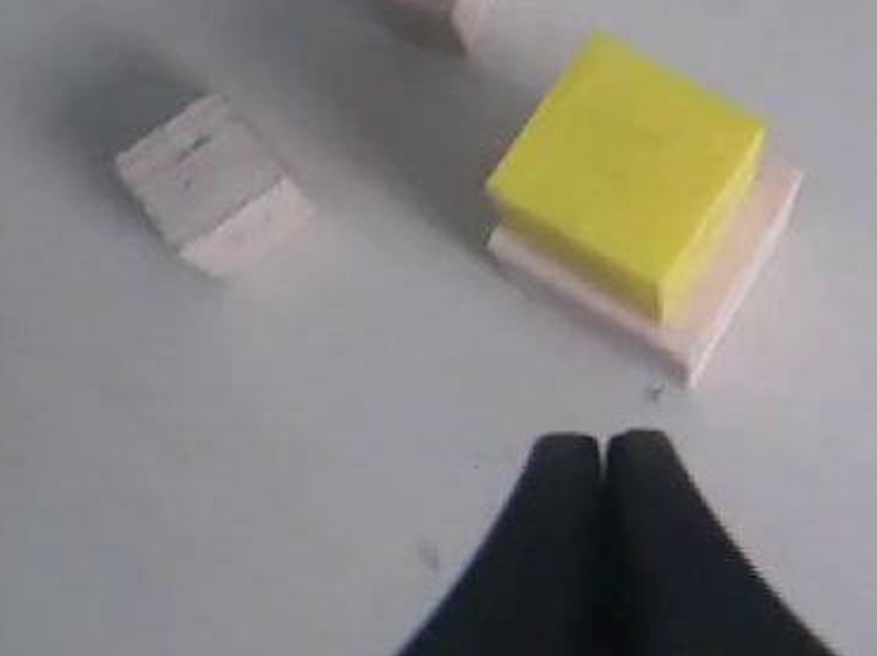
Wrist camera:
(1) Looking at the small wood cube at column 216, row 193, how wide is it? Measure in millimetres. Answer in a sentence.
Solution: From the image, the width of the small wood cube at column 216, row 193 is estimated at 50 mm.
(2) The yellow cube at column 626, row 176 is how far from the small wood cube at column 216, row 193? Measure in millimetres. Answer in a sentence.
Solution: distance from the small wood cube at column 216, row 193 to the yellow cube at column 626, row 176 is roughly 193 mm
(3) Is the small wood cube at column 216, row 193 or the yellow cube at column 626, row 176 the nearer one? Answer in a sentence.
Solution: Checking the small wood cube at column 216, row 193 against the yellow cube at column 626, row 176, the one with less depth is the yellow cube.
